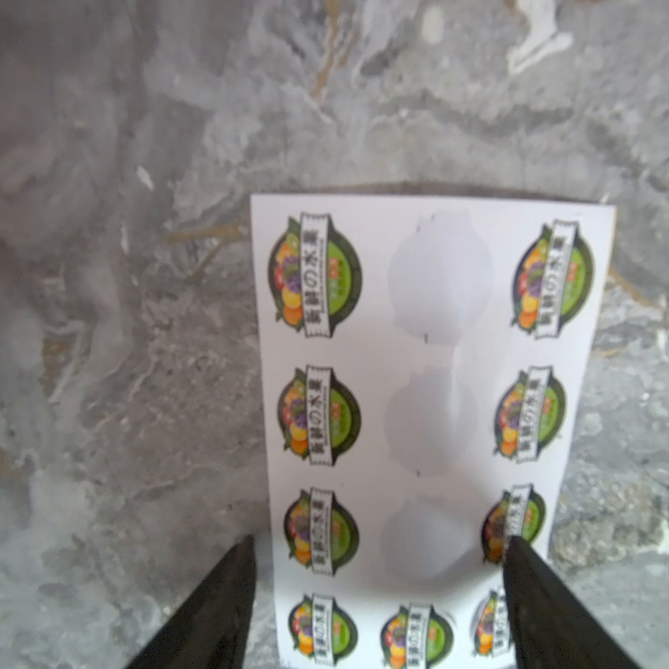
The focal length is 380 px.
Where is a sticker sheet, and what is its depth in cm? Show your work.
Pixel: (430, 377)
Edge pixels: (265, 431), (572, 431)
Span in the image = 572 − 265 = 307 px
Physical span ≈ 7.3 cm
Distance = focal length × physical span ÷ span in the image = 380 × 7.3 ÷ 307 = 9.0 cm
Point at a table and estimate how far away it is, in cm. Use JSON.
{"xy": [26, 291], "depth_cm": 7.4}
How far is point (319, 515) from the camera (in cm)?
9.3
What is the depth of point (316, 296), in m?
0.078
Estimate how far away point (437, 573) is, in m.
0.100
